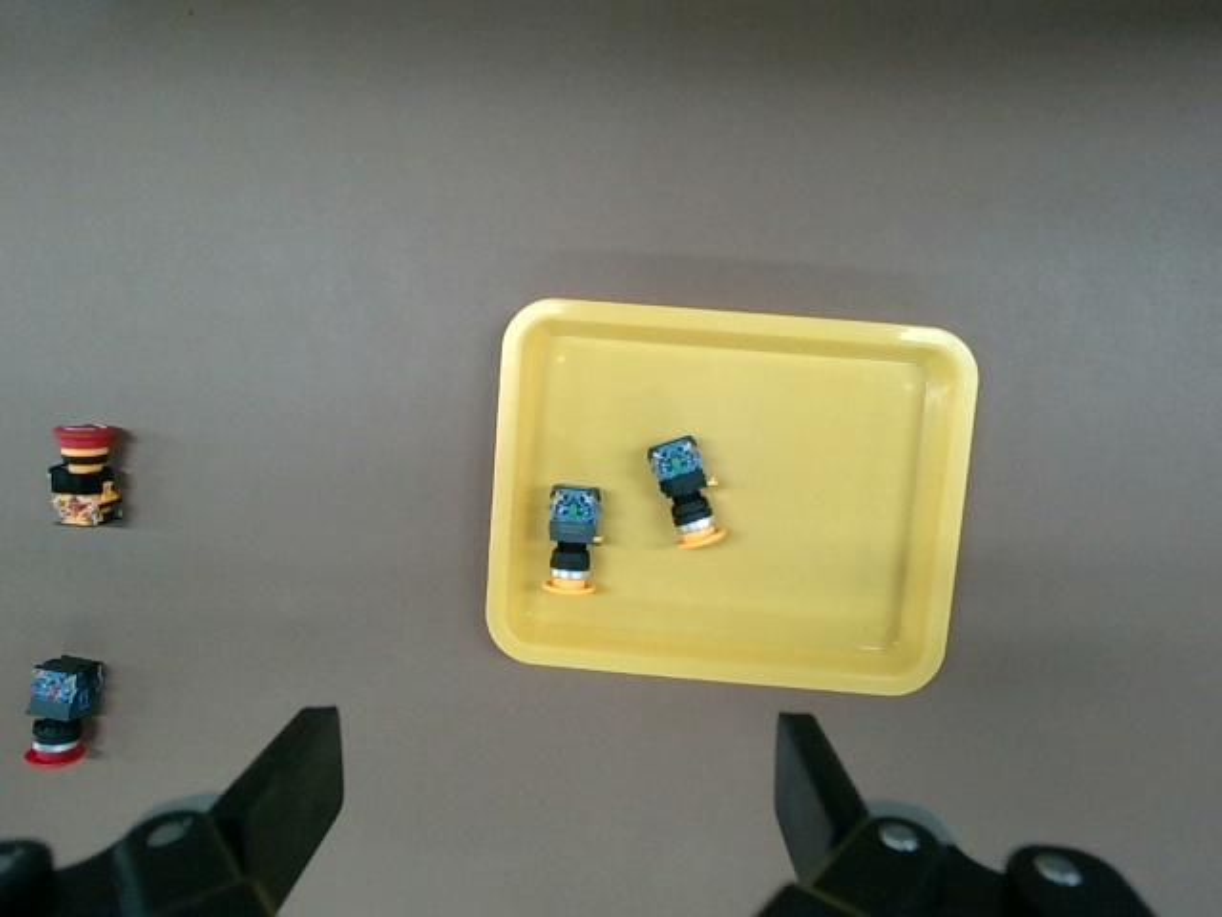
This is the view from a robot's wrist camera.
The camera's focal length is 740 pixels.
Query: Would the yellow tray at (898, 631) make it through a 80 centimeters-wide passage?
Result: yes
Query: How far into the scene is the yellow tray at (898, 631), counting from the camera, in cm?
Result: roughly 55.4 centimeters
